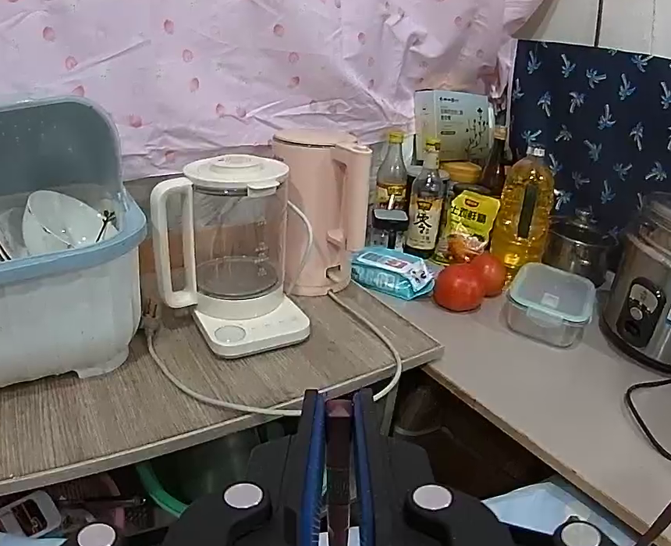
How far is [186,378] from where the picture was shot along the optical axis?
556mm

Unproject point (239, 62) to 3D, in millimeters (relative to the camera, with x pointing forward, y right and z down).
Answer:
(734, -159, -350)

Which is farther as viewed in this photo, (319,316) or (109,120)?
(319,316)

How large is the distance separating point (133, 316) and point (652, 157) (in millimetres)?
1028

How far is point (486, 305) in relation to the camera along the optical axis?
33.24 inches

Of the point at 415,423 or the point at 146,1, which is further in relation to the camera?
the point at 415,423

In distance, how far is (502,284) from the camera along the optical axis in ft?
2.849

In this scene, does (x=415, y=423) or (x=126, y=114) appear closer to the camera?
(x=126, y=114)

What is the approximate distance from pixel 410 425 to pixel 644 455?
46.0cm

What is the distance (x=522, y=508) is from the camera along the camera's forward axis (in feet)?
1.582

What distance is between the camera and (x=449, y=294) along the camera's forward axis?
0.808m

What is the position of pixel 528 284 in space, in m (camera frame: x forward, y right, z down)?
(0.785, 0.334, 0.020)

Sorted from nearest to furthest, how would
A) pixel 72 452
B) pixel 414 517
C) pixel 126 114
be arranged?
pixel 414 517 → pixel 72 452 → pixel 126 114

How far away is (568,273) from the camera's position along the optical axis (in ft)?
2.761

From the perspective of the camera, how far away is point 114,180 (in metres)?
0.552

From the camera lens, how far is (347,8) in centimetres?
80.0

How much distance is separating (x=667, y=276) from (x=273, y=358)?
60.6 cm

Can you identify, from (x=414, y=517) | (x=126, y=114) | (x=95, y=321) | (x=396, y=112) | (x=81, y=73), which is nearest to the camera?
(x=414, y=517)

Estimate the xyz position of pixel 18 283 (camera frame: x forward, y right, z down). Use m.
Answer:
(0.406, -0.318, 0.010)

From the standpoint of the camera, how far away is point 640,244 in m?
0.670

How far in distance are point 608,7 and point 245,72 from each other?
2.979ft

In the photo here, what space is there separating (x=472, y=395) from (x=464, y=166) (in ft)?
2.118

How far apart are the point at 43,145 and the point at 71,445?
38.5 cm
